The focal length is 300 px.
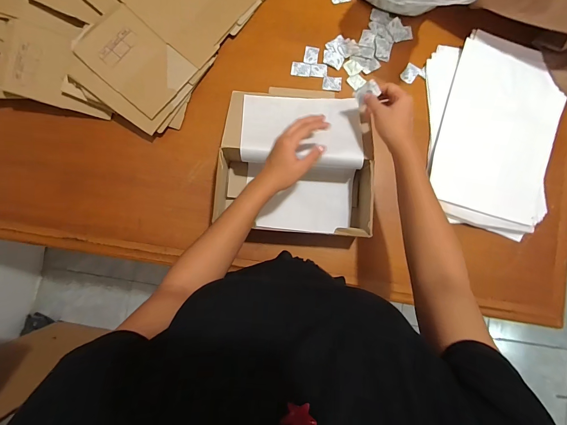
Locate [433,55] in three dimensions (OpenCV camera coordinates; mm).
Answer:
(319, -335, 639)

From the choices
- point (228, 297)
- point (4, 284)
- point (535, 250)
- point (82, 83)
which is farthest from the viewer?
point (4, 284)

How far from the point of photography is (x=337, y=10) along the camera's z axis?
2.130 feet

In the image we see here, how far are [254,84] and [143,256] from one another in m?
0.424

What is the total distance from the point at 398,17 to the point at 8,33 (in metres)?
0.756

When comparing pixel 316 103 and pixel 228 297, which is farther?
pixel 316 103

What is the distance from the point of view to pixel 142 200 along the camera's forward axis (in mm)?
605

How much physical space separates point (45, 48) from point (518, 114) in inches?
36.97

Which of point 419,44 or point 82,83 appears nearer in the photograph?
point 82,83

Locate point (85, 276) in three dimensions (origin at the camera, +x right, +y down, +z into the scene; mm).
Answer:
(-962, 310, 1458)

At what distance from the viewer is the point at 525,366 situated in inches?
53.67

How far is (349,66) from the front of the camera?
63.5 cm

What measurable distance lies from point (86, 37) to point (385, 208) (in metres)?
0.653

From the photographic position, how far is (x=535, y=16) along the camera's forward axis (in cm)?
53.0

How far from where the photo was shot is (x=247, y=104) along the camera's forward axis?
0.553 meters

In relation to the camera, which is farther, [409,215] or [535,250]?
[535,250]

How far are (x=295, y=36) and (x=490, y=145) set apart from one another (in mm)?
467

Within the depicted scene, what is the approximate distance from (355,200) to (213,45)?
43.1 cm

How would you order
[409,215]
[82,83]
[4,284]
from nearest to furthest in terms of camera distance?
[409,215]
[82,83]
[4,284]

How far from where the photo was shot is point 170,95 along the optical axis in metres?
0.597

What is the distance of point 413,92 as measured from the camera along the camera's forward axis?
64.3 cm

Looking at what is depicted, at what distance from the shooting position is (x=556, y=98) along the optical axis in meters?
0.623

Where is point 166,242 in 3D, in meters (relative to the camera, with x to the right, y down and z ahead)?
(-0.235, 0.060, 0.604)
